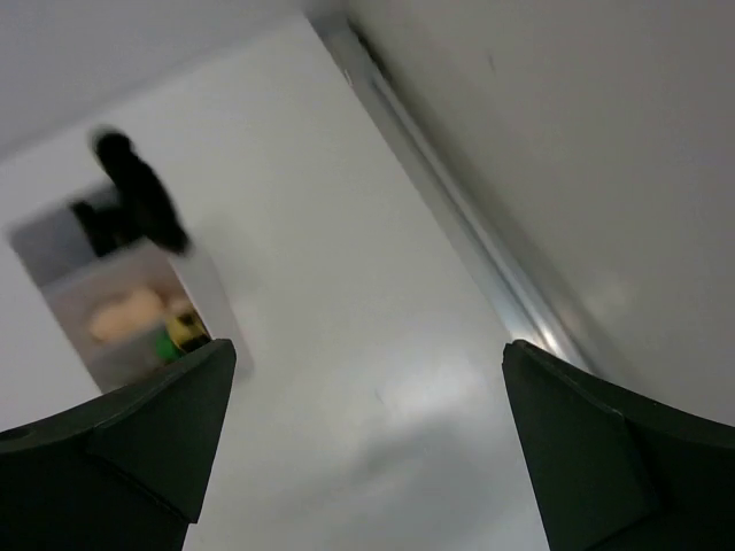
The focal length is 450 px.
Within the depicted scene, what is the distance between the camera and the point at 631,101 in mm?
223

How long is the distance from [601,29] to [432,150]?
10.56 inches

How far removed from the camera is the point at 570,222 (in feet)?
1.08

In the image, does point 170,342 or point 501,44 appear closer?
point 501,44

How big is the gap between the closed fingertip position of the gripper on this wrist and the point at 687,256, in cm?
19.6

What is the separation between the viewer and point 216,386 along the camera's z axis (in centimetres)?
13.1

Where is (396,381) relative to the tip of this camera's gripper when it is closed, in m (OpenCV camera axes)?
(0.021, 0.066, 0.245)

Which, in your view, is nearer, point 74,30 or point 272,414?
point 272,414

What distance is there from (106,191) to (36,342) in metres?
0.21

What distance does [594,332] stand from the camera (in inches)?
14.96

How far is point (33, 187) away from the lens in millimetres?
489

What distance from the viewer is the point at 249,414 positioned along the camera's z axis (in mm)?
396

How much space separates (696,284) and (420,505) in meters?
0.26

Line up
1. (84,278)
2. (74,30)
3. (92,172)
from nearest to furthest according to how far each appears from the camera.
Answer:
(84,278), (74,30), (92,172)

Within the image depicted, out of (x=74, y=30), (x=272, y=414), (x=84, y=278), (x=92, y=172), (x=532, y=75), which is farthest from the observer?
(x=92, y=172)

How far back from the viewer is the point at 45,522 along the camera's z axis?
0.207ft

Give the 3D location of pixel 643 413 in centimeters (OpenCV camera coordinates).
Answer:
(4.9, 2.4, 8.2)

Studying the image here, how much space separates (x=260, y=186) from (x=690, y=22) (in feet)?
1.23

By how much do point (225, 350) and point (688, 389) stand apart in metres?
0.30

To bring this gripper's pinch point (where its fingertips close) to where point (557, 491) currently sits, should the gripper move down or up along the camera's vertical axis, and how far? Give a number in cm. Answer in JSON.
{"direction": "down", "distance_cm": 2.8}

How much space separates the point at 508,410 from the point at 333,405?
0.487 feet

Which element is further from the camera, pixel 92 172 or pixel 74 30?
pixel 92 172

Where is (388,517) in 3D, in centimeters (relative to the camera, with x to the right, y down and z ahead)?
(1.0, 19.0, 36.1)

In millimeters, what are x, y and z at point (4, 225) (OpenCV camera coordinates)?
(-397, -59, 477)

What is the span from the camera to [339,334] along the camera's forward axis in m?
0.41

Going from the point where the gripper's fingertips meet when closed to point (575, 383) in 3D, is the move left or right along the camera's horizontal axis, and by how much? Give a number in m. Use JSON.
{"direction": "right", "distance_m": 0.047}

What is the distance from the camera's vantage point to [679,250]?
243 mm
